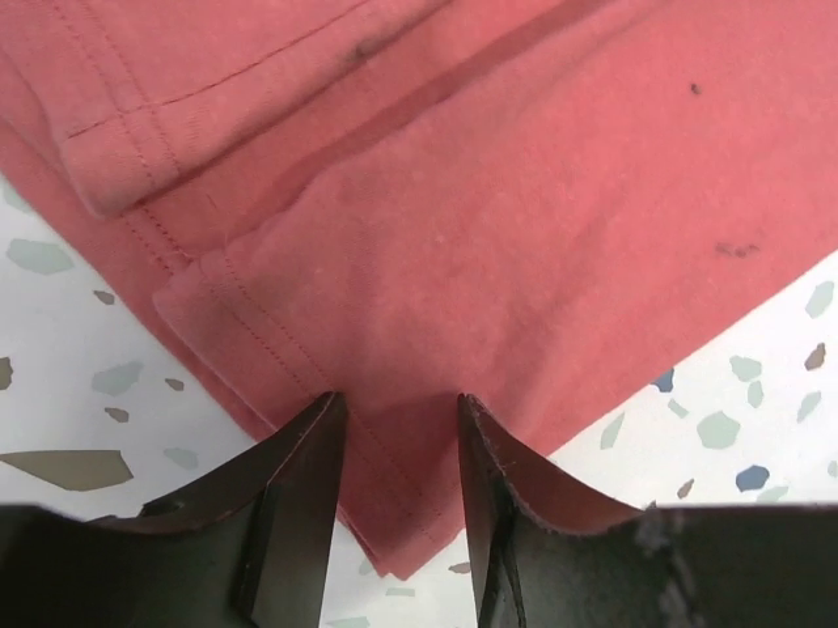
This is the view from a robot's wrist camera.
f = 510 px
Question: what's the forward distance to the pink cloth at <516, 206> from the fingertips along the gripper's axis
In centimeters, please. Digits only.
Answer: 4.0

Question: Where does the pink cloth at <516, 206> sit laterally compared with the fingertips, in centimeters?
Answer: 3.4 to the right

